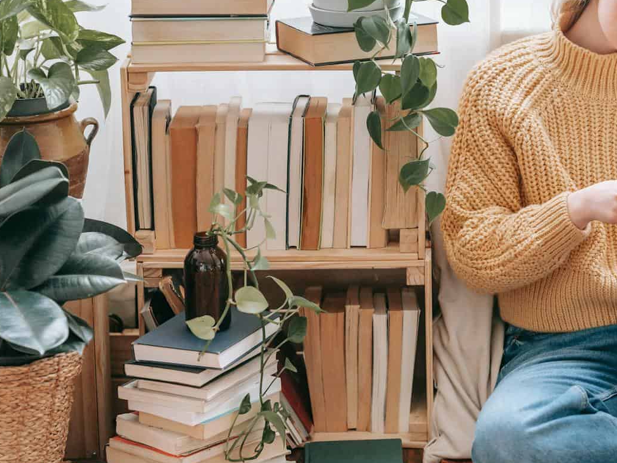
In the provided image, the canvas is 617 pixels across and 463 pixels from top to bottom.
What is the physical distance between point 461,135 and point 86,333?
25.6 inches

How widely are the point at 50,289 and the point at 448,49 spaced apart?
0.83 m

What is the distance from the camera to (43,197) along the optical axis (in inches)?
61.2

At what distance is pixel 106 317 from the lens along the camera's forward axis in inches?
73.7

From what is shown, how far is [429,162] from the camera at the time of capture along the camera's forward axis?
1.71m

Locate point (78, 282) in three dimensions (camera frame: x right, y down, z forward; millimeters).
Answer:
(-311, 68, 1557)

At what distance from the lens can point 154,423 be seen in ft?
5.71

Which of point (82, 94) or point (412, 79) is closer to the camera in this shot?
point (412, 79)

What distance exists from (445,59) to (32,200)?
81 cm

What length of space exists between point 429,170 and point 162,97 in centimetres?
58

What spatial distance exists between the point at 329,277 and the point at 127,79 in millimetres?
582

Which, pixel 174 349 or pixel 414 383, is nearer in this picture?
pixel 174 349

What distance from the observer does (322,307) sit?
1.90 m

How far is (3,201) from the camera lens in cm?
151

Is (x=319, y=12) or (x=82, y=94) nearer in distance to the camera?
(x=319, y=12)

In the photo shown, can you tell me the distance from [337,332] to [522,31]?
24.6 inches

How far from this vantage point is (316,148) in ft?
5.94

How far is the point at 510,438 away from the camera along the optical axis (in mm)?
1583

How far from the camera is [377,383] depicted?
189cm

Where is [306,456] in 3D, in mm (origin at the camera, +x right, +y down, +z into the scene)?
(-3, 365, 1841)

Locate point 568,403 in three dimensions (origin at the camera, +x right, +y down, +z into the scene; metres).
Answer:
(0.37, 0.25, 1.59)
